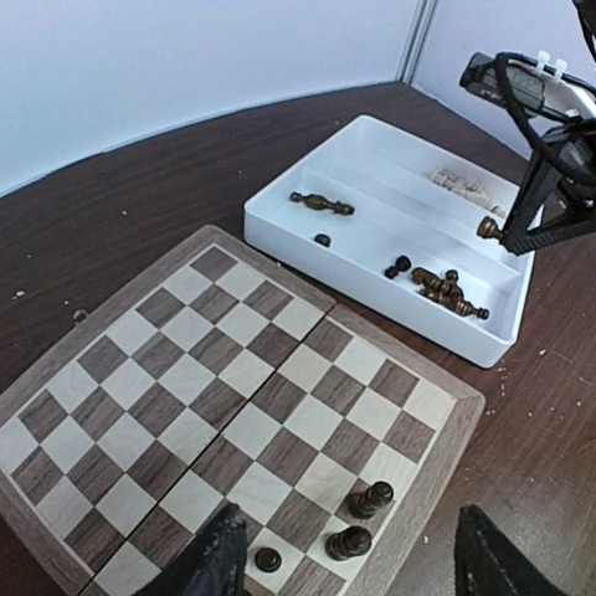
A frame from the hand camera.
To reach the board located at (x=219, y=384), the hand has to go left.
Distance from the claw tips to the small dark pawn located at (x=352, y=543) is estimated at 11.3 cm.
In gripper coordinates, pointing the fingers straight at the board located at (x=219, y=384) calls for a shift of 9.1 cm left and 7.3 cm down.
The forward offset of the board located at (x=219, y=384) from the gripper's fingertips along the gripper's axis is 16.6 cm.
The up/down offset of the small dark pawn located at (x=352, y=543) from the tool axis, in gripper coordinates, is 9.6 cm down.
